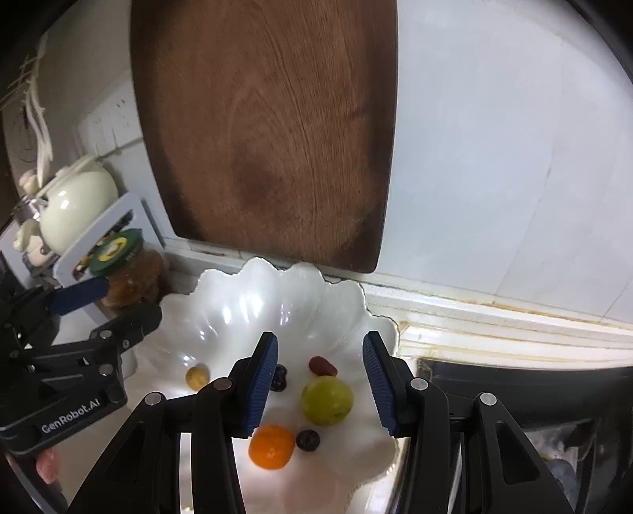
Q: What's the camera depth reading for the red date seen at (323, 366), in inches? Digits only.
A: 9.4
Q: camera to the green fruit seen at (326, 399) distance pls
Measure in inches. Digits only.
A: 7.4
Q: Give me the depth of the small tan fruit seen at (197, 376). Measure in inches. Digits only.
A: 8.8
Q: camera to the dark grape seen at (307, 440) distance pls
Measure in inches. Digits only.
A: 7.2
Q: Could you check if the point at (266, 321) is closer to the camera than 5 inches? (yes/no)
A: No
